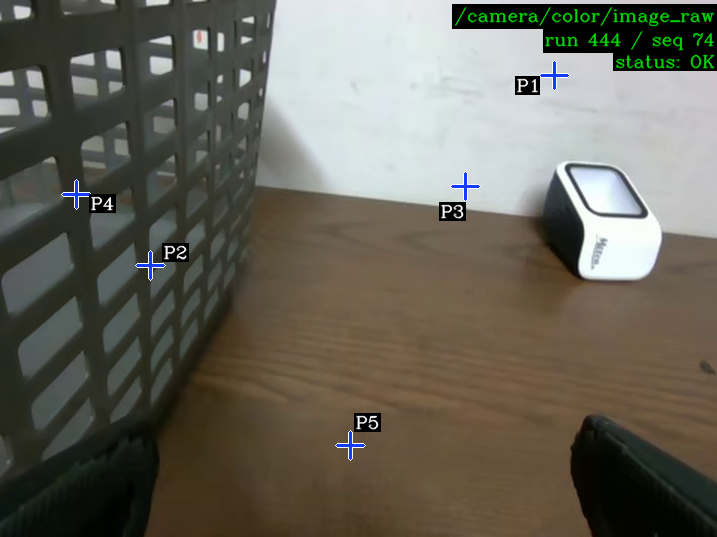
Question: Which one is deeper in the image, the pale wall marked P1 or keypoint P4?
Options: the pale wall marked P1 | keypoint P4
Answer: the pale wall marked P1

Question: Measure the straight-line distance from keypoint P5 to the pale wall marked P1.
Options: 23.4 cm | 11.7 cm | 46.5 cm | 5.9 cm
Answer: 46.5 cm

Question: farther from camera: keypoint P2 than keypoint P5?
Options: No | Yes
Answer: No

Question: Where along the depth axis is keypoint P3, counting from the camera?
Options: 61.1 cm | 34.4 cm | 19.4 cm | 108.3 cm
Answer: 61.1 cm

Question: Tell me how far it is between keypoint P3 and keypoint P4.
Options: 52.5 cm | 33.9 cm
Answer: 52.5 cm

